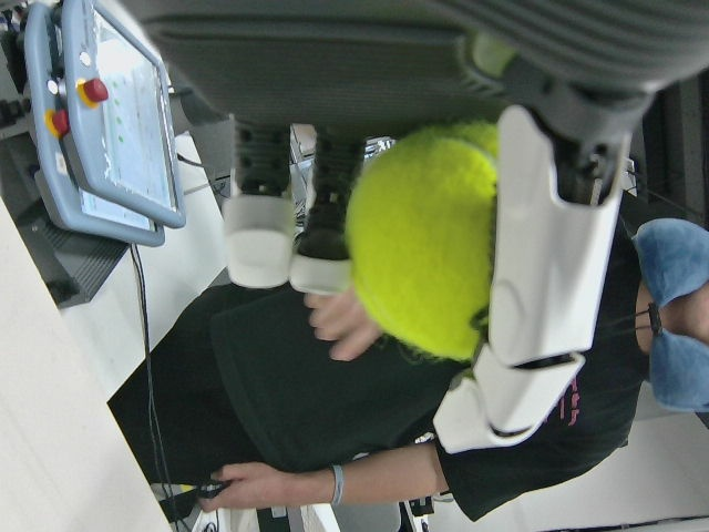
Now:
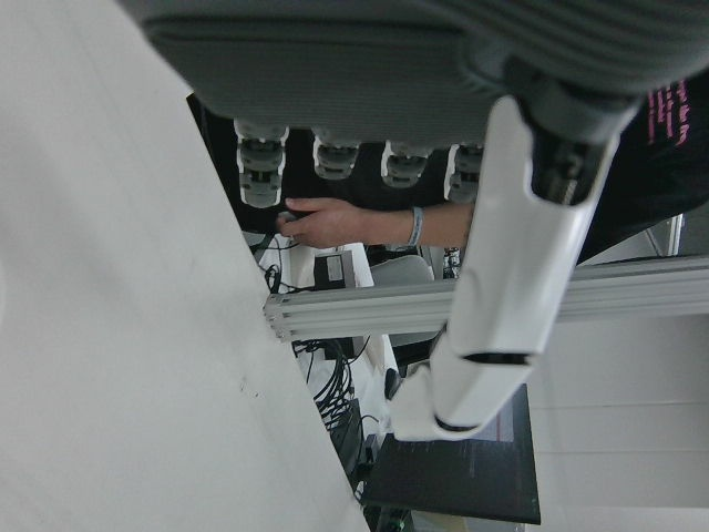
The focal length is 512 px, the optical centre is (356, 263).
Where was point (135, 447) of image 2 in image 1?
out of view
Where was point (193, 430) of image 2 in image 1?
out of view
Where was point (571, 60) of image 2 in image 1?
on the gripper
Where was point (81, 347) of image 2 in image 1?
out of view
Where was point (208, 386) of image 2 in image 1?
out of view
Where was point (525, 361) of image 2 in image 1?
on the gripper
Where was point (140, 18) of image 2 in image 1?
on the gripper
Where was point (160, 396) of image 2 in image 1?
out of view
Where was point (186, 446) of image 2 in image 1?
out of view
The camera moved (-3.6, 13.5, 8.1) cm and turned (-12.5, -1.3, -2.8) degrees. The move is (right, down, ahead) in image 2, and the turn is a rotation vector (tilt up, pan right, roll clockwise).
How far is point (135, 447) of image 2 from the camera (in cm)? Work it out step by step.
In image 1: out of view, so can't triangulate
Estimated depth ≈ 43.5 cm
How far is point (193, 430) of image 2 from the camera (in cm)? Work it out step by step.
In image 1: out of view, so can't triangulate
Estimated depth ≈ 51.7 cm
